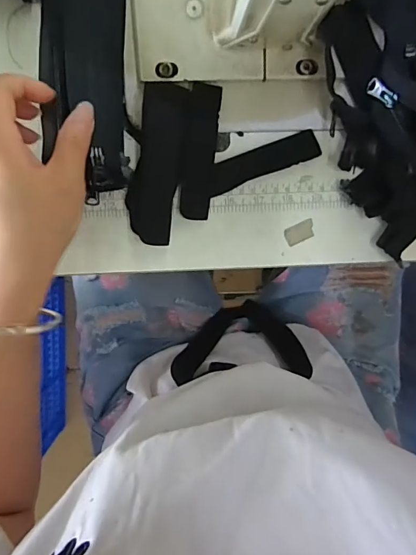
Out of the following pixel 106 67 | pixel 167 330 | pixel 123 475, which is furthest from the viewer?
pixel 167 330

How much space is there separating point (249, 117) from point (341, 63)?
0.084 m

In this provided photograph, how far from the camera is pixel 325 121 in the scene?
1.153 feet

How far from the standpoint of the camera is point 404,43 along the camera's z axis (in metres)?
0.321

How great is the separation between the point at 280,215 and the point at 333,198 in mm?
48

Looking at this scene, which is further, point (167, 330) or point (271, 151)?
point (167, 330)

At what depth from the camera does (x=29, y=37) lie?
0.349 meters

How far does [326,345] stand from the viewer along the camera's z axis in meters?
0.502

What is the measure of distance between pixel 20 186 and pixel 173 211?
0.130m

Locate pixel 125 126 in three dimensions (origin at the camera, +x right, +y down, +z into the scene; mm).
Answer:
(-70, -129, 359)

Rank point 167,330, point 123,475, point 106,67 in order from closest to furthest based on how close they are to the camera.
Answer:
1. point 123,475
2. point 106,67
3. point 167,330

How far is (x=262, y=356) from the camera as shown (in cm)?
47.1

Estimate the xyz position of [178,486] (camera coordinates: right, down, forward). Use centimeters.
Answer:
(-1.6, 11.7, 23.6)

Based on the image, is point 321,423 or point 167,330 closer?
point 321,423

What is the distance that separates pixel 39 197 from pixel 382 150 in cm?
26.7

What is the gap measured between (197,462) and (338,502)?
0.083 m

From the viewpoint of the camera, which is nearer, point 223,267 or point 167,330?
point 223,267

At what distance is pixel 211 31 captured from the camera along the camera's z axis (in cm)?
32.8

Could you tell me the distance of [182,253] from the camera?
36.4 cm

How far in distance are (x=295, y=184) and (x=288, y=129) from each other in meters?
0.047

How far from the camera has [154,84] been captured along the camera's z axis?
1.082ft

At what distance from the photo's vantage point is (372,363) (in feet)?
1.729

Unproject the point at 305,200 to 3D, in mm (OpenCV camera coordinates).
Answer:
(86, -67, 362)
